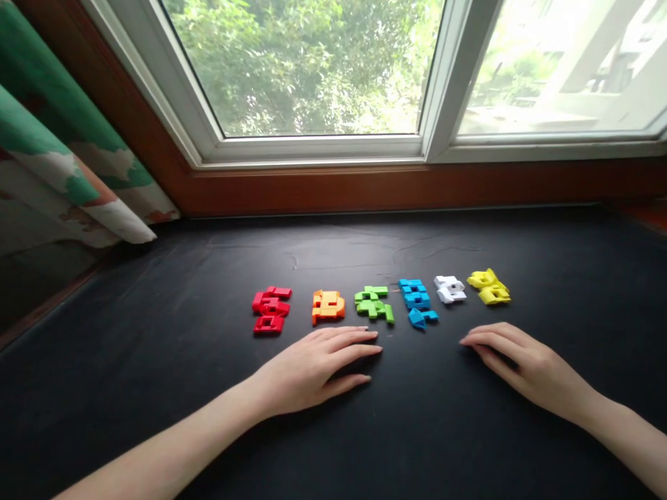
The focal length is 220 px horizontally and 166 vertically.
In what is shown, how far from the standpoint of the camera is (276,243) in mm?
494

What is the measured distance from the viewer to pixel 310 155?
1.782 ft

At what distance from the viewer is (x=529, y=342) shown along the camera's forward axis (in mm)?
223

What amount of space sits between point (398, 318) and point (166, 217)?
1.965ft

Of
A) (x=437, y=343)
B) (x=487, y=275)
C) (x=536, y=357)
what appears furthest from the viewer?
(x=487, y=275)

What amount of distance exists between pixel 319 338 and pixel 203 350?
0.524ft

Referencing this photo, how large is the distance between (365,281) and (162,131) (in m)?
0.532

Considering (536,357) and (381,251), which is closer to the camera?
(536,357)

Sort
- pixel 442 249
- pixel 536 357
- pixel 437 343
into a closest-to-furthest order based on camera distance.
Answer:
pixel 536 357, pixel 437 343, pixel 442 249

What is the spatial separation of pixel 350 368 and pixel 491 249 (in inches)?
15.41

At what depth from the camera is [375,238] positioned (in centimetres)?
48.3

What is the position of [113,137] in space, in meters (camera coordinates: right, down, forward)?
(-0.373, -0.255, 0.417)

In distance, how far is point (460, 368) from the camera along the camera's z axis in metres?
0.256

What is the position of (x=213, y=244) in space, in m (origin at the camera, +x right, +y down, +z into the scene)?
(-0.258, -0.016, 0.510)

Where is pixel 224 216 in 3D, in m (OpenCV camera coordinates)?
(-0.288, -0.120, 0.623)

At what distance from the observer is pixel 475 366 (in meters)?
0.256

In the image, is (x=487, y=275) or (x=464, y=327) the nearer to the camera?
(x=464, y=327)

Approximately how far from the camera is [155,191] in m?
0.516

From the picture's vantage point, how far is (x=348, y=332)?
28.0 centimetres

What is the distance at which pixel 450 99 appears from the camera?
39.1 cm

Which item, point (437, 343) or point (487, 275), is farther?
point (487, 275)

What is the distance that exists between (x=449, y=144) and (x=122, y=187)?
0.678 metres

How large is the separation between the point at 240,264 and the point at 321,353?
0.281m
